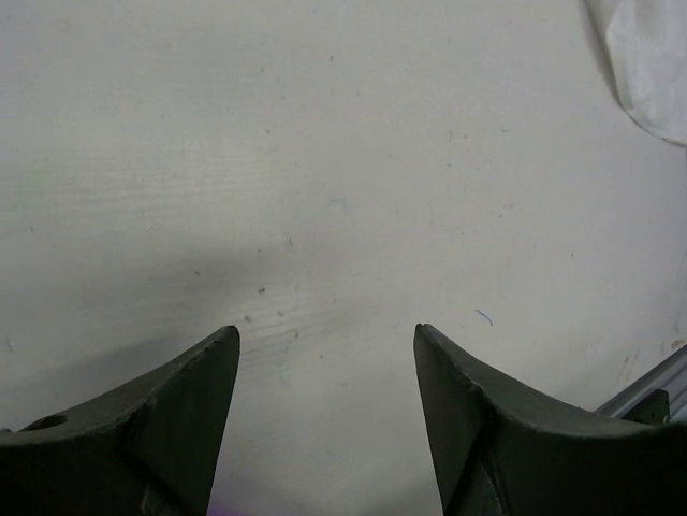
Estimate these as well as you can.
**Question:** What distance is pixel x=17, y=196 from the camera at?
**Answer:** approx. 15.4 cm

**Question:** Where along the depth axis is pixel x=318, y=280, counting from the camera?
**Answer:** approx. 23.0 cm

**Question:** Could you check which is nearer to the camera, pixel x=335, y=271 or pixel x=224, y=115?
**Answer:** pixel x=224, y=115

